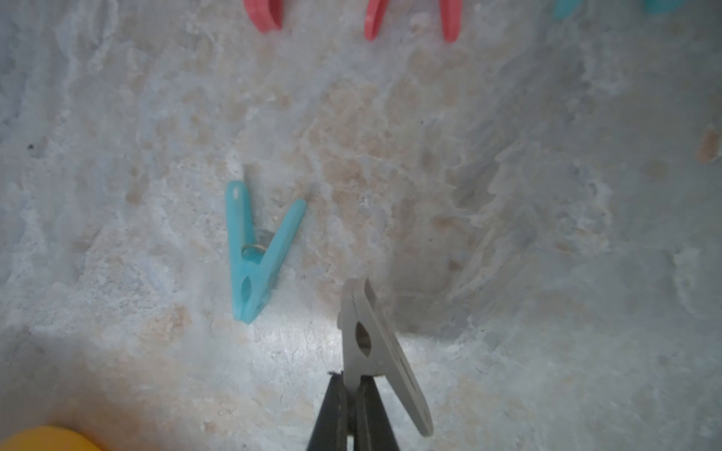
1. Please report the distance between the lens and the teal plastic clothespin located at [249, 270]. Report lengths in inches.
4.1 inches.
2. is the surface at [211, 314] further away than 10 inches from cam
No.
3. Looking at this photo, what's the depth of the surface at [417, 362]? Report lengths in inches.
4.5 inches.
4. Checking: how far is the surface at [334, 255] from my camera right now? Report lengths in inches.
4.3 inches.
